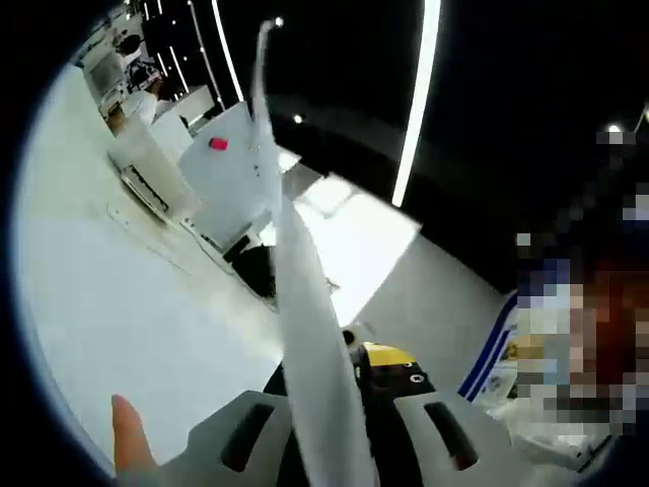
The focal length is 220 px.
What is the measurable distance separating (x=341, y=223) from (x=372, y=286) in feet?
3.273

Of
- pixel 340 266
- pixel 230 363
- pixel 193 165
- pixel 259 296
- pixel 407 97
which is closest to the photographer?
pixel 230 363

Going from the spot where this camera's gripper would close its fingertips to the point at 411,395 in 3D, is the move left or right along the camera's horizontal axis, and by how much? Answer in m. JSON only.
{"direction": "right", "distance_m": 0.027}

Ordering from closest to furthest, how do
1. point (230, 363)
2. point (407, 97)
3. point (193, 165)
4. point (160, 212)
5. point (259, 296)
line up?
point (230, 363) < point (160, 212) < point (193, 165) < point (259, 296) < point (407, 97)

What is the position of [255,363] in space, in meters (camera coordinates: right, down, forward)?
(-0.170, 0.233, 0.349)

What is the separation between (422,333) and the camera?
2389mm

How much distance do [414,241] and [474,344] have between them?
1.721 metres

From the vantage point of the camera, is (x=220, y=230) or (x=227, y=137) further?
(x=220, y=230)

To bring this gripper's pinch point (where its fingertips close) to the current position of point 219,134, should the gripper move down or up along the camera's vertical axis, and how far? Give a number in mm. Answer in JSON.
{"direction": "up", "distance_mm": 609}

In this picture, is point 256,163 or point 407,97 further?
point 407,97

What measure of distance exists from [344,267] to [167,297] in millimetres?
2509

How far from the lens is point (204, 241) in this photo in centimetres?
99.5

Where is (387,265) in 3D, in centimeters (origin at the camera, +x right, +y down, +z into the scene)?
(61.1, 26.8, 278.2)

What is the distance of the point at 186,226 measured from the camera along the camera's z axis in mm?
824

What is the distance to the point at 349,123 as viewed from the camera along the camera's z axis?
8.681 ft

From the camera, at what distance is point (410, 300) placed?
8.504 feet

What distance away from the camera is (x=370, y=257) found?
111.31 inches

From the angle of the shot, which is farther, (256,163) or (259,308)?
(256,163)

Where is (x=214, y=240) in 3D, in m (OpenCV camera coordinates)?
(-0.875, -0.028, 1.291)

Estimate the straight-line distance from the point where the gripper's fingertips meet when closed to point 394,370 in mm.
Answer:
54

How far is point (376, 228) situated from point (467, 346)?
2106 mm

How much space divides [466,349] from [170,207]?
3150 mm

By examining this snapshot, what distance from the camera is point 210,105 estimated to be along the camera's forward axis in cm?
362.6

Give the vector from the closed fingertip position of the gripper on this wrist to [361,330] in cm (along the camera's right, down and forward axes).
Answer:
(3.4, 8.2, 19.1)

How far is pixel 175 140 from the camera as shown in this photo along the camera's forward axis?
2.049 ft

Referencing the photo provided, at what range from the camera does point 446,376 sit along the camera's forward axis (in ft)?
6.778

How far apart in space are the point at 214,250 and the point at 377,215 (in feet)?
8.090
